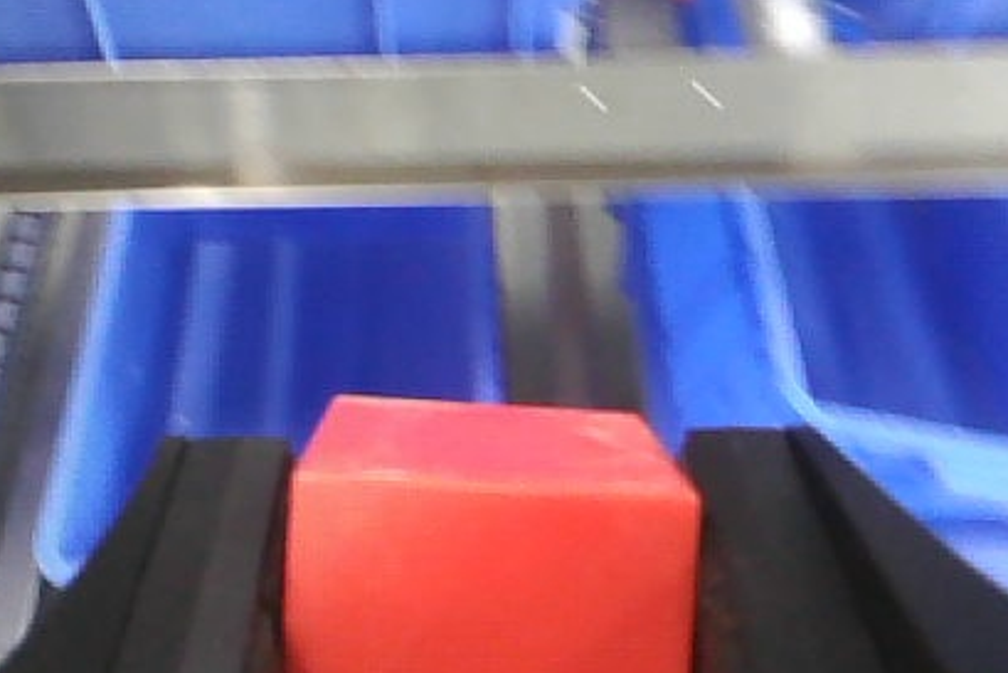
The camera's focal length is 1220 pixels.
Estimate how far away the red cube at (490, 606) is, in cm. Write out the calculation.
Physical size ≈ 3.4 cm
Edges: (287, 606), (693, 606)
Apparent size = 693 - 287 = 406 px
Depth = focal length * physical size / apparent size = 1220 * 3.4 / 406 = 10.2 cm
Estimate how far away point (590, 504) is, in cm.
10.1
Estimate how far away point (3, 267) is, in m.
1.228
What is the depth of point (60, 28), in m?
0.597
